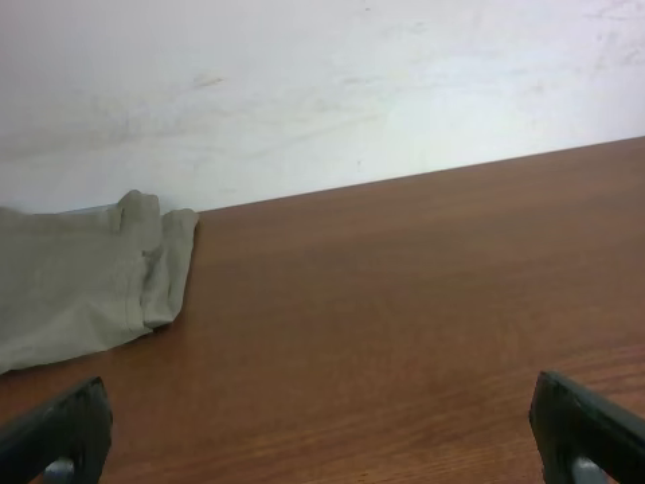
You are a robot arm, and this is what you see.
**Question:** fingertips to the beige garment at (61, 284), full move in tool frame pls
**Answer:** 0.261m to the left, 0.154m down and 0.297m forward

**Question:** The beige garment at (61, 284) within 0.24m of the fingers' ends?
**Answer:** no

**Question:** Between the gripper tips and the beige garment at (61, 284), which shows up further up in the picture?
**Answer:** the beige garment at (61, 284)

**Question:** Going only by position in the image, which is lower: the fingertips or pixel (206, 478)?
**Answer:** pixel (206, 478)

